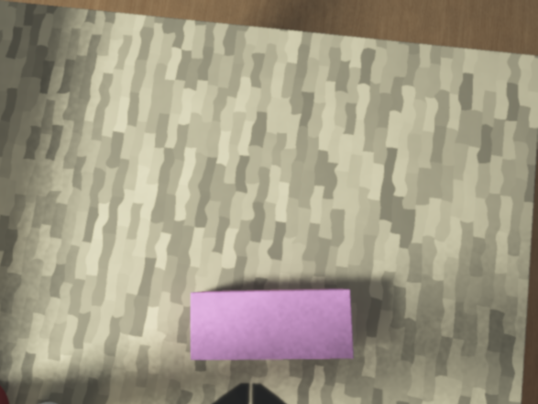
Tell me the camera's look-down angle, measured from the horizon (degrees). 80°.
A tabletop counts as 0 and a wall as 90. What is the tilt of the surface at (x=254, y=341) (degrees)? 0°.
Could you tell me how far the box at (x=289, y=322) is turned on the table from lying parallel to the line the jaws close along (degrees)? 2°.
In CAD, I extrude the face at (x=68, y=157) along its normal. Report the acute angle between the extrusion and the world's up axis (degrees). 0°.
